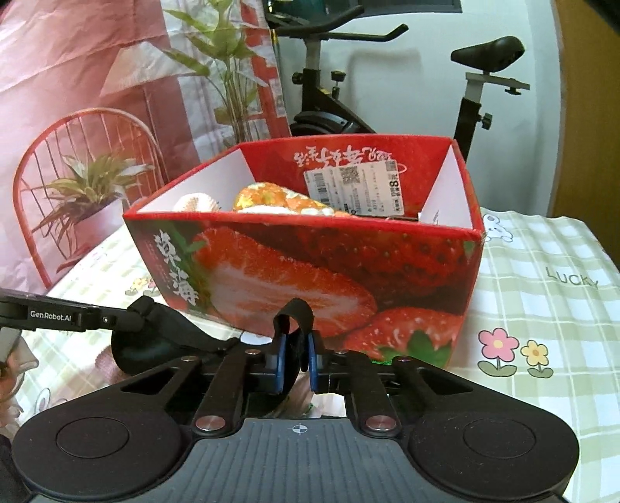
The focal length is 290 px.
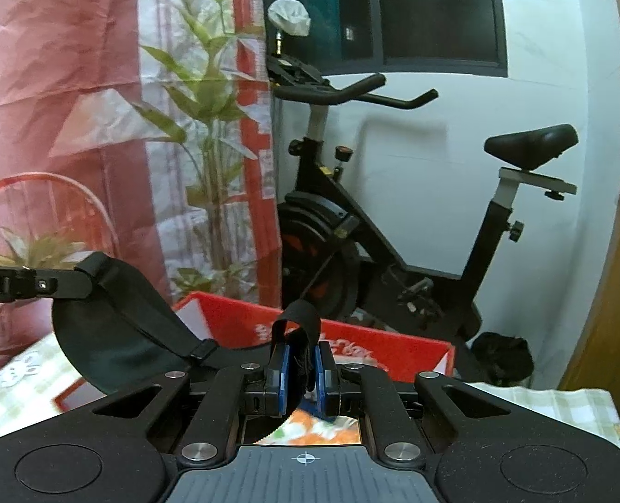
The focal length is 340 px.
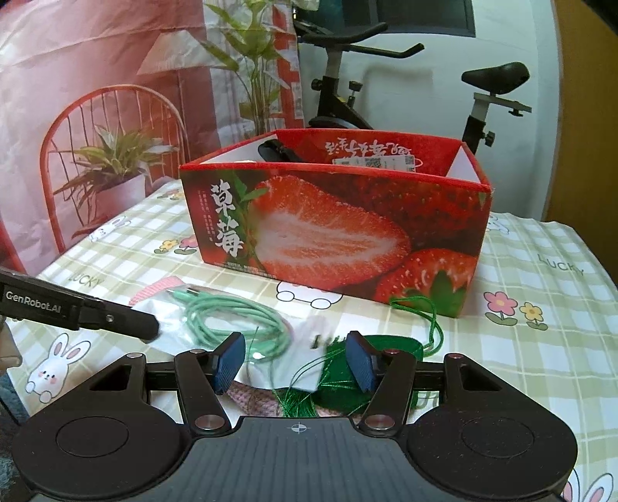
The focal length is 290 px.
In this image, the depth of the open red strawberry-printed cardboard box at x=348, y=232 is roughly 24.3 cm.
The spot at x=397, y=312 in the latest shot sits 25.9 cm from the camera.
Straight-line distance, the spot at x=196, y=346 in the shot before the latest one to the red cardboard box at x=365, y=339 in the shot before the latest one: 17.5 cm.
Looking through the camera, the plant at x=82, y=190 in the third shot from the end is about 51.8 cm away.
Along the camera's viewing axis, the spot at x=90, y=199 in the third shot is 54.6 cm out.
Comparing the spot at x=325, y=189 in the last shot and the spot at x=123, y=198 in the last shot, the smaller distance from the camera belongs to the spot at x=325, y=189 in the last shot.
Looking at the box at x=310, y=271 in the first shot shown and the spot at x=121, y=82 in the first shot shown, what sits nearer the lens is the box at x=310, y=271 in the first shot shown.
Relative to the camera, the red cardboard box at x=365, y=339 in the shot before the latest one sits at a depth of 33.2 cm.
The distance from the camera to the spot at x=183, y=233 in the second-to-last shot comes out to 82.0 cm.
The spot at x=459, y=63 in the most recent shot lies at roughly 82.0 cm from the camera.
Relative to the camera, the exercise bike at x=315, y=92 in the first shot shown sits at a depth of 93.2 cm.
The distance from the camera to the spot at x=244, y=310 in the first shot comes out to 25.0 cm.
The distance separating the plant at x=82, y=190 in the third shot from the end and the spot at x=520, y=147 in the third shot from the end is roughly 143.4 cm.
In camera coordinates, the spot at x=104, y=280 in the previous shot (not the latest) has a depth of 20.7 cm.
